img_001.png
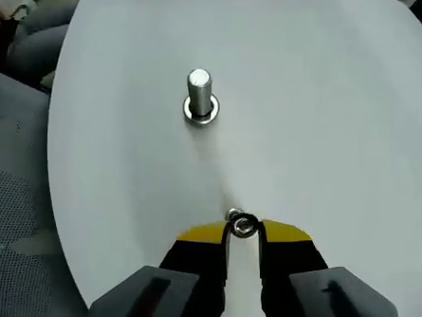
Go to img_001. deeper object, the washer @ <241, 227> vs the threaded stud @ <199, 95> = The threaded stud
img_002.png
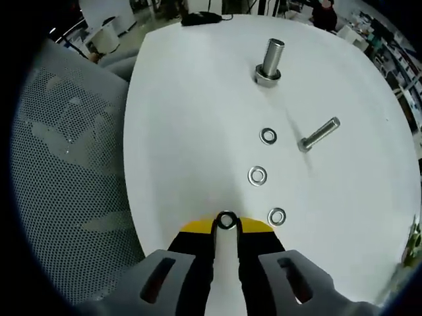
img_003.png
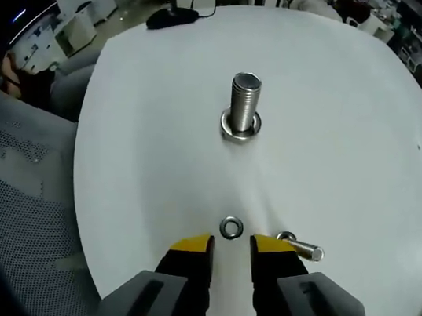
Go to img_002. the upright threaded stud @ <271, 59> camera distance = 0.125 m
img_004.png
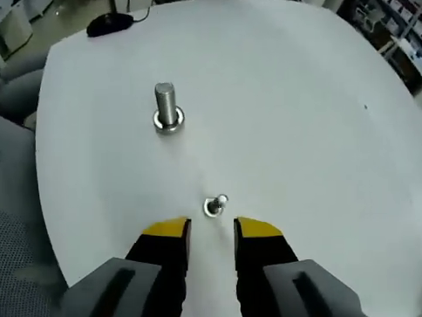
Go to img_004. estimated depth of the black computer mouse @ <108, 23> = 0.261 m
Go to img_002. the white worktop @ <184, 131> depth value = 0.145 m
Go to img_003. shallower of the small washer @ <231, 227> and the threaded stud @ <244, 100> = The threaded stud
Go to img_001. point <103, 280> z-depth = 0.162 m
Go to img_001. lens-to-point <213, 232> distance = 0.095 m
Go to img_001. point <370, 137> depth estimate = 0.200 m
